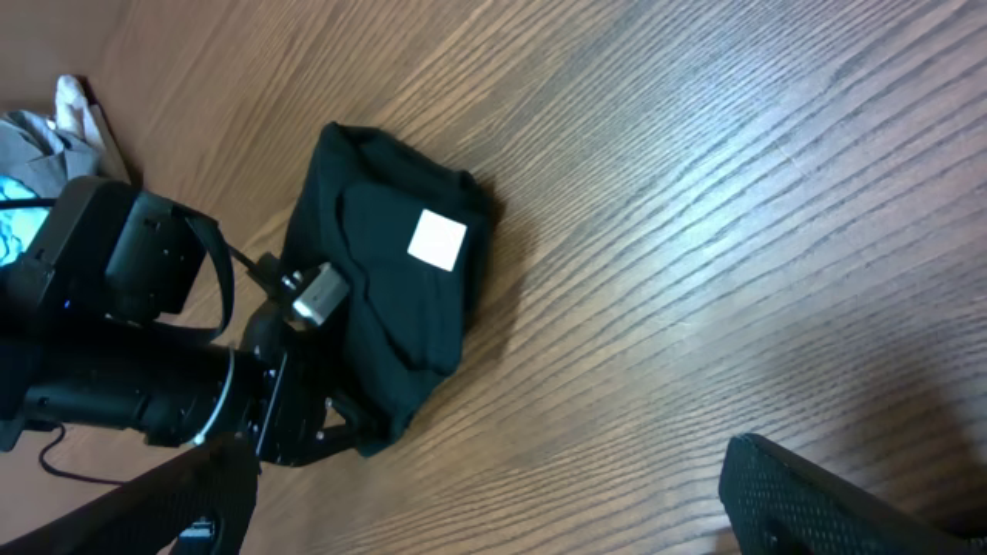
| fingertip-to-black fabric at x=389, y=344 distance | 26.7 centimetres |
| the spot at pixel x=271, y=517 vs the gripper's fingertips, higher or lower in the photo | lower |
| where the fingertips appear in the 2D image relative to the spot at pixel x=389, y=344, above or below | below |
